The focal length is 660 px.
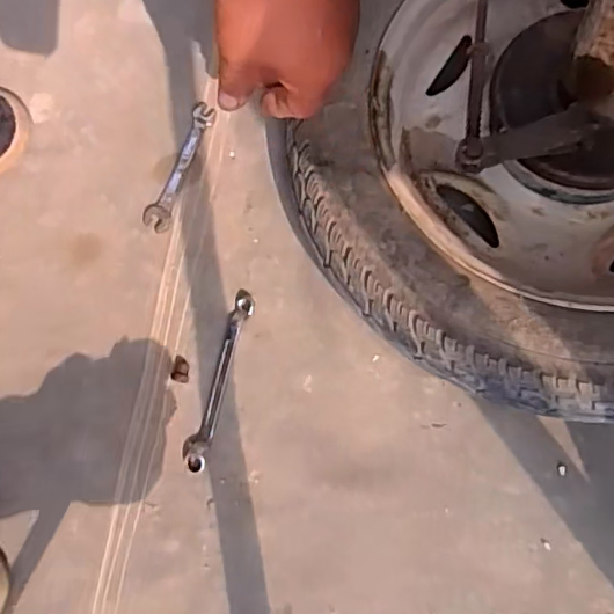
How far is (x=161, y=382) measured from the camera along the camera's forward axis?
1.708ft

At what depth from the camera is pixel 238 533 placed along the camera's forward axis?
1.631ft

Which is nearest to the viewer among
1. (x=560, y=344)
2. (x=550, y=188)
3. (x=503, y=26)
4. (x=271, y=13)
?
(x=271, y=13)

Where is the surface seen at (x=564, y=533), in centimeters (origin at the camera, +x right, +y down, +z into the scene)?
(19.1, 16.8, 48.5)

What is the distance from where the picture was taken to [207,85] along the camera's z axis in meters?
0.580

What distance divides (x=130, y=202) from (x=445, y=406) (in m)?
0.308

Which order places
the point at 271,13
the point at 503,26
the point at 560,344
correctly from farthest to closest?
the point at 503,26 > the point at 560,344 > the point at 271,13

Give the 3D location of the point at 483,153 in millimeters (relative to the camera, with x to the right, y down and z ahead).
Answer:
(117, -102, 436)

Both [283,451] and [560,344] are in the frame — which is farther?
[283,451]

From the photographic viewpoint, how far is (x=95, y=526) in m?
0.502

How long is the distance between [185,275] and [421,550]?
0.285 metres

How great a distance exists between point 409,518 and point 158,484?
19.4cm

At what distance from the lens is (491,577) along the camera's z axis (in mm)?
491

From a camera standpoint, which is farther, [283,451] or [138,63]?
[138,63]

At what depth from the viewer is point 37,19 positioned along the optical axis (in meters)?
0.589

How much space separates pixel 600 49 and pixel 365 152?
0.164 meters

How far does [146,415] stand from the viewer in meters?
0.516

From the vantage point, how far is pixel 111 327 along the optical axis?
1.757 feet

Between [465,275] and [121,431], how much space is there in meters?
0.289

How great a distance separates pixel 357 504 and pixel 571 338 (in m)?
0.200

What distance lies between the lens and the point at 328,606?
1.572 ft

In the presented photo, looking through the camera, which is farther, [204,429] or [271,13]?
[204,429]

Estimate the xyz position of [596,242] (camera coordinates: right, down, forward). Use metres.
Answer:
(0.217, -0.048, 0.491)
